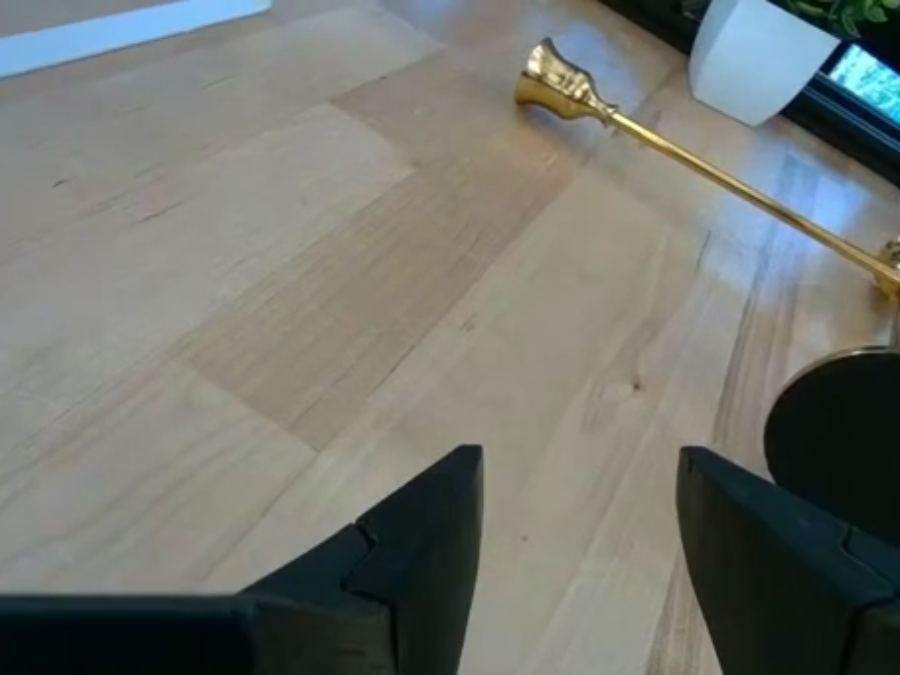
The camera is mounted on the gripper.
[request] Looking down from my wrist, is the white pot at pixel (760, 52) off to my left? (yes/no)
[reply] no
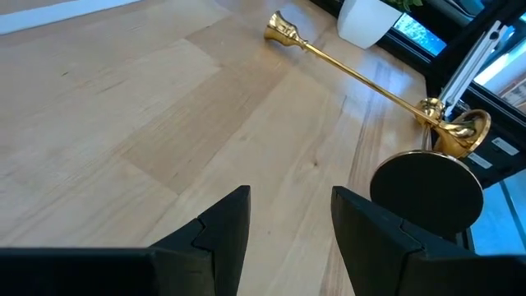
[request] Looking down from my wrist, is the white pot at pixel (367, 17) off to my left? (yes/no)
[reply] no
